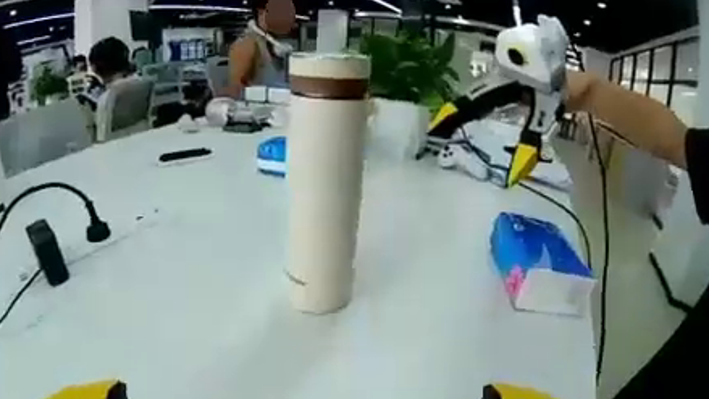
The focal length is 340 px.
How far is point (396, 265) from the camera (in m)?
0.375
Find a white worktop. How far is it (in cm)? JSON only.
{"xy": [205, 378], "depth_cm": 23.5}
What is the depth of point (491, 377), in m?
0.234
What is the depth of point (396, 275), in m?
0.359
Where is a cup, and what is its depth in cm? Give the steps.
Pixel: (327, 184)
Edge pixels: (290, 182), (362, 184)
Size in pixels = √((362 - 290)² + (184 - 182)²) = 72 px
True size ≈ 5.5 cm
Distance from the camera = focal length × true size / size in pixels = 340 × 5.5 / 72 = 26.0 cm
